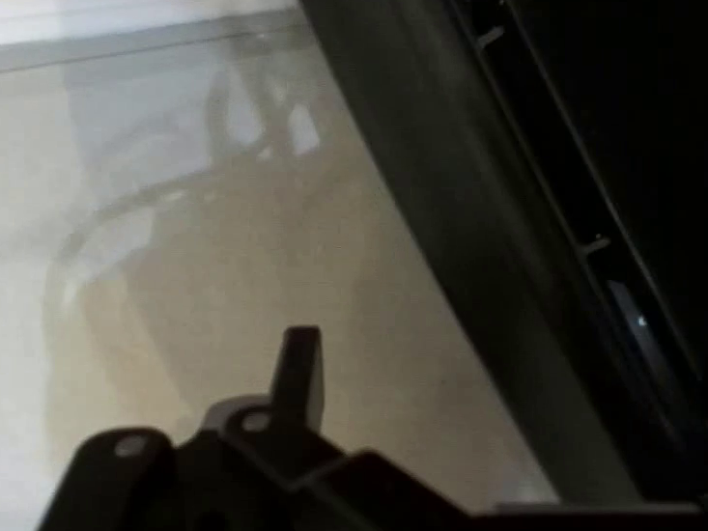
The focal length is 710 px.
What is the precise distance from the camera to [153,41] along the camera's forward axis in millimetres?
328

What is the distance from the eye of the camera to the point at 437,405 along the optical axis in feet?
1.07

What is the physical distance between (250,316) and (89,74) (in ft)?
0.41

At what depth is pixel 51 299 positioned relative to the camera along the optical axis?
264 millimetres

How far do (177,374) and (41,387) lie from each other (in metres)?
0.05

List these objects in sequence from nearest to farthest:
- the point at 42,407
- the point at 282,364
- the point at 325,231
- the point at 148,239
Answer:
the point at 282,364 < the point at 42,407 < the point at 148,239 < the point at 325,231

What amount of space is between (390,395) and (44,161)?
17.2 centimetres

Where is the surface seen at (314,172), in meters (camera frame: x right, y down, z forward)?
(-0.019, -0.045, 0.344)

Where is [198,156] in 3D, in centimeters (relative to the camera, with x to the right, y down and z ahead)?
(-6.8, -4.8, 31.8)

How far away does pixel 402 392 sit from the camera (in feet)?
1.05

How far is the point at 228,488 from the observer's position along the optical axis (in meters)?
0.11

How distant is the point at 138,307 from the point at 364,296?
103mm

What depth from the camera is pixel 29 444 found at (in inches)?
9.53

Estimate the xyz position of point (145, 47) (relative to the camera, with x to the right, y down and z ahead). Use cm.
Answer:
(-9.4, -9.8, 32.8)

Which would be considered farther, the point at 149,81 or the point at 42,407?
the point at 149,81

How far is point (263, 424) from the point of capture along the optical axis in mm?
114

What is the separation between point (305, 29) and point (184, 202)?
0.431ft

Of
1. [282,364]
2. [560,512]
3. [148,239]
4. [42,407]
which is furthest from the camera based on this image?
[148,239]

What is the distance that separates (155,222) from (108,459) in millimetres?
203

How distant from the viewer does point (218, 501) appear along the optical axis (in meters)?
0.11

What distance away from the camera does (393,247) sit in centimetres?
35.0

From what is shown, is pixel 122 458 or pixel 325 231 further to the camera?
pixel 325 231

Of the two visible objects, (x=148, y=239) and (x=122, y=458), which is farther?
(x=148, y=239)
